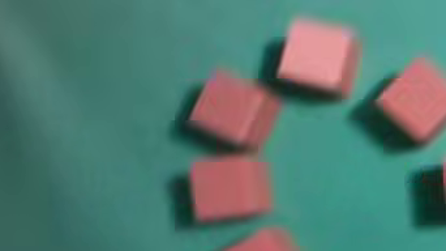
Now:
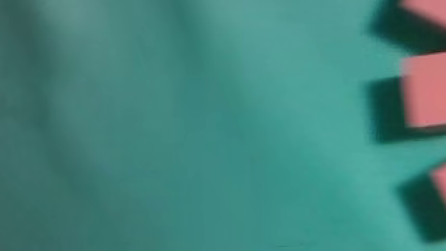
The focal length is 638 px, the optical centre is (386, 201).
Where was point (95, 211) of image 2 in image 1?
out of view
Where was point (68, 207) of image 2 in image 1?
out of view
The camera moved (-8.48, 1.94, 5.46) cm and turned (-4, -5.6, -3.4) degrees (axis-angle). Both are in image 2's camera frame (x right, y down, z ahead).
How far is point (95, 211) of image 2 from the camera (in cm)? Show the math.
In image 1: out of view, so can't triangulate
Depth ≈ 34.6 cm
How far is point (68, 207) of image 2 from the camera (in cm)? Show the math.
In image 1: out of view, so can't triangulate
Depth ≈ 35.1 cm
